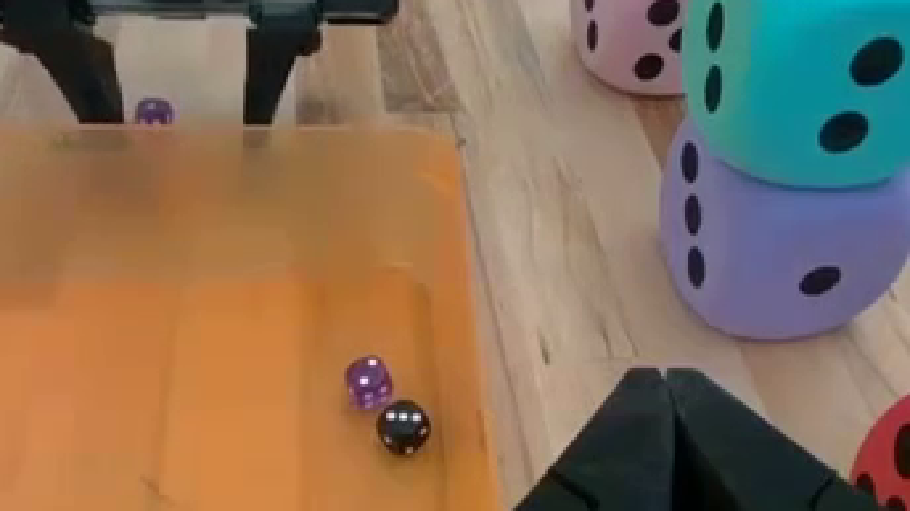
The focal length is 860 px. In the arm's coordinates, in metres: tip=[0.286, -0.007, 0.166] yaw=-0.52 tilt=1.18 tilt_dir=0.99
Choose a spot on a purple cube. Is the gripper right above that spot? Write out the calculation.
Purple cube: at (781, 247)
Spot straight below the gripper: below the picture
Gap right in the picture ~ 0.082 m
Gap up in the picture ~ 0.170 m
Picture right, in the arm's axes = (cos(yaw), sin(yaw)) = (cos(-0.52), sin(-0.52)) = (0.868, -0.497)
Picture up, in the arm's axes = (-sin(yaw), cos(yaw)) = (0.497, 0.868)
Move = gap right * picture right + gap up * picture up = 0.082 * (0.868, -0.497) + 0.170 * (0.497, 0.868) = (0.156, 0.107) m
Target = tip + move = (0.286, -0.007) + (0.156, 0.107) = (0.442, 0.100) m
Distance to move = sqrt(0.156**2 + 0.107**2) = 0.189 m
Lined up (within 0.02 m)? 0.189 >= 0.02, so no
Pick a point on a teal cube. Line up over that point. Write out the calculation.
Teal cube: at (834, 30)
Spot straight below the gripper: below the picture
Gap right in the picture ~ 0.071 m
Gap up in the picture ~ 0.171 m
Picture right, in the arm's axes = (cos(yaw), sin(yaw)) = (cos(-0.52), sin(-0.52)) = (0.868, -0.497)
Picture up, in the arm's axes = (-sin(yaw), cos(yaw)) = (0.497, 0.868)
Move = gap right * picture right + gap up * picture up = 0.071 * (0.868, -0.497) + 0.171 * (0.497, 0.868) = (0.147, 0.113) m
Target = tip + move = (0.286, -0.007) + (0.147, 0.113) = (0.433, 0.106) m
Distance to move = sqrt(0.147**2 + 0.113**2) = 0.185 m
Lined up already (within 0.02 m)? 0.185 >= 0.02, so no
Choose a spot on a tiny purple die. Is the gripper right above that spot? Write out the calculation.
Tiny purple die: at (366, 382)
Spot straight below the gripper: below the picture
Gap right in the picture ~ -0.064 m
Gap up in the picture ~ 0.128 m
Picture right, in the arm's axes = (cos(yaw), sin(yaw)) = (cos(-0.52), sin(-0.52)) = (0.868, -0.497)
Picture up, in the arm's axes = (-sin(yaw), cos(yaw)) = (0.497, 0.868)
Move = gap right * picture right + gap up * picture up = -0.064 * (0.868, -0.497) + 0.128 * (0.497, 0.868) = (0.008, 0.143) m
Target = tip + move = (0.286, -0.007) + (0.008, 0.143) = (0.294, 0.136) m
Distance to move = sqrt(0.008**2 + 0.143**2) = 0.143 m
Lined up (within 0.02 m)? 0.143 >= 0.02, so no
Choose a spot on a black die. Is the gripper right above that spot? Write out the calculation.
Black die: at (403, 427)
Spot straight below the gripper: below the picture
Gap right in the picture ~ -0.048 m
Gap up in the picture ~ 0.108 m
Picture right, in the arm's axes = (cos(yaw), sin(yaw)) = (cos(-0.52), sin(-0.52)) = (0.868, -0.497)
Picture up, in the arm's axes = (-sin(yaw), cos(yaw)) = (0.497, 0.868)
Move = gap right * picture right + gap up * picture up = -0.048 * (0.868, -0.497) + 0.108 * (0.497, 0.868) = (0.012, 0.118) m
Target = tip + move = (0.286, -0.007) + (0.012, 0.118) = (0.298, 0.111) m
Distance to move = sqrt(0.012**2 + 0.118**2) = 0.119 m
Lined up (within 0.02 m)? 0.119 >= 0.02, so no
